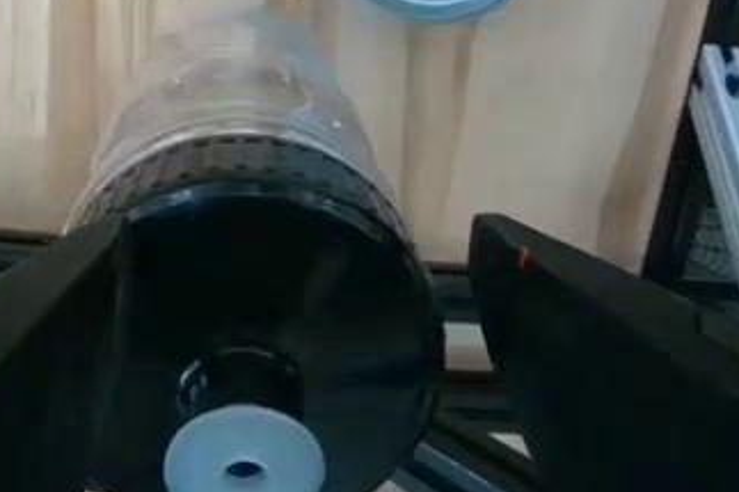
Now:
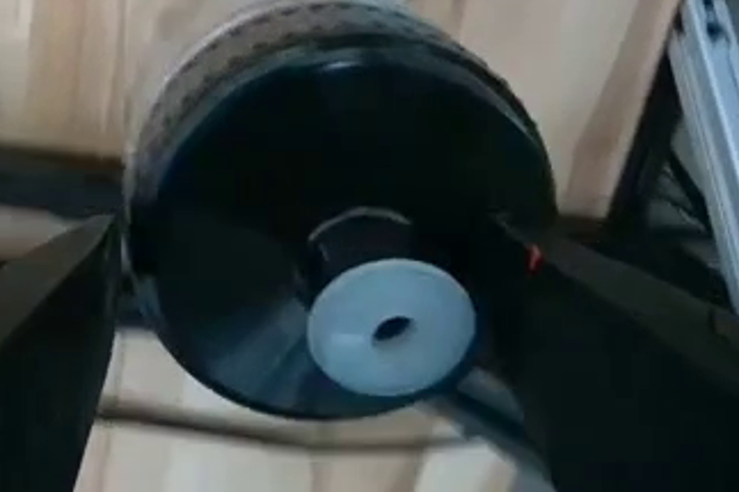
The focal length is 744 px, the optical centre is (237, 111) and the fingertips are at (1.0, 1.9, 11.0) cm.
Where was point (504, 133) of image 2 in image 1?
[389, 278]
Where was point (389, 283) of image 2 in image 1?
[236, 430]
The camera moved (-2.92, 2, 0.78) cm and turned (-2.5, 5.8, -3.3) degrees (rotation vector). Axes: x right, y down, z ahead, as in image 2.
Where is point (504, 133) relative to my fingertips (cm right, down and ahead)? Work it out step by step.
In image 1: (389, 278)
Lens distortion: small
Corrected for the turn = (389, 278) rotated by (2.5, -5.8, 3.3) degrees = (302, 248)
Shift in x = 302 - 504 = -202 px
Pixels from centre = 302 - 237 = 65 px
Depth = (focal length * move right - pixels from centre * move ahead) / shift = (744 * (-2.92) - 65 * 0.78) / (-202) = (-2172.48 - 50.7) / (-202) = -2223.18 / (-202) = 11.0 cm
Right of the camera = (x - centre x) * depth / focal length = (504 - 237) * 11.0 / 744 = 3.9 cm
Down from the camera = (y - centre y) * depth / focal length = (133 - 111) * 11.0 / 744 = 0.3 cm
From the fingertips = (right, down, depth) - fingertips = (3.9, 0.3, 11.0) - (1.0, 1.9, 11.0) = (2.9, -1.6, 0.0) cm
Between the fingers? maybe
